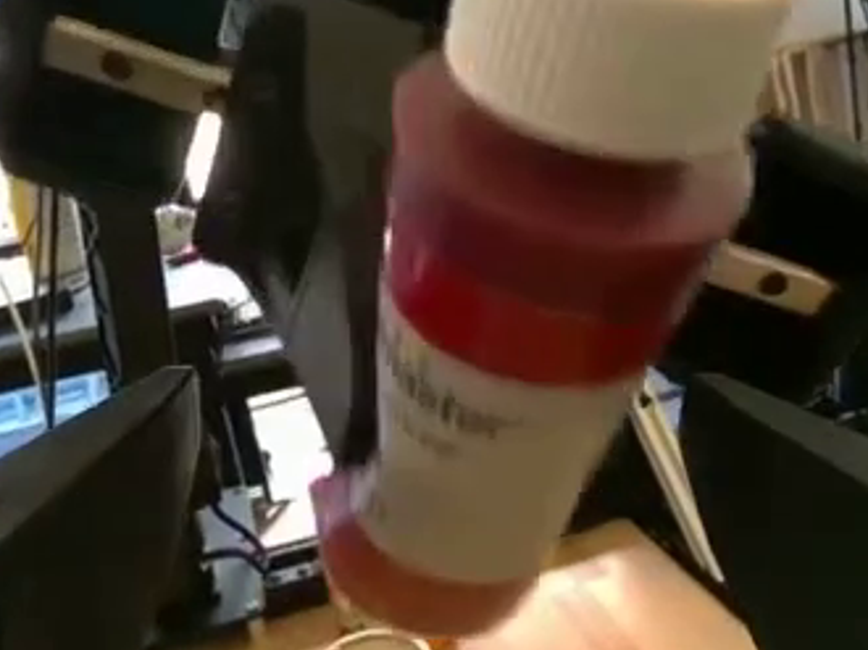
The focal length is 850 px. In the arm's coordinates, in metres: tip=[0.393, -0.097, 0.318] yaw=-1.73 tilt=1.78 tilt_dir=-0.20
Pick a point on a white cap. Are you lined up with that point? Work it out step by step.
White cap: pixel (616, 25)
Going straight down, the gripper lands at: (469, 605)
Offset right in the picture ≈ 0.016 m
Offset up in the picture ≈ -0.041 m (as if seen from straight overhead; perspective puts the point's pixel above the landing spot)
Picture right, in the arm's axes = (cos(yaw), sin(yaw)) = (cos(-1.73), sin(-1.73)) = (-0.159, -0.987)
Picture up, in the arm's axes = (-sin(yaw), cos(yaw)) = (0.987, -0.159)
Move = offset right × picture right + offset up × picture up = 0.016 × (-0.159, -0.987) + (-0.041) × (0.987, -0.159) = (-0.043, -0.009) m
New position = tip + move = (0.393, -0.097) + (-0.043, -0.009) = (0.350, -0.106) m
Length of the move = √((-0.043)² + (-0.009)²) = 0.044 m
Lined up (within 0.02 m)? 0.044 ≥ 0.02, so no
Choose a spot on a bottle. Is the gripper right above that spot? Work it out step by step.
Bottle: pixel (574, 117)
Going straight down, the gripper lands at: (469, 605)
Offset right in the picture ≈ 0.013 m
Offset up in the picture ≈ -0.037 m (as if seen from straight overhead; perspective puts the point's pixel above the landing spot)
Picture right, in the arm's axes = (cos(yaw), sin(yaw)) = (cos(-1.73), sin(-1.73)) = (-0.159, -0.987)
Picture up, in the arm's axes = (-sin(yaw), cos(yaw)) = (0.987, -0.159)
Move = offset right × picture right + offset up × picture up = 0.013 × (-0.159, -0.987) + (-0.037) × (0.987, -0.159) = (-0.039, -0.007) m
New position = tip + move = (0.393, -0.097) + (-0.039, -0.007) = (0.354, -0.104) m
Length of the move = √((-0.039)² + (-0.007)²) = 0.040 m
Lined up (within 0.02 m)? 0.040 ≥ 0.02, so no
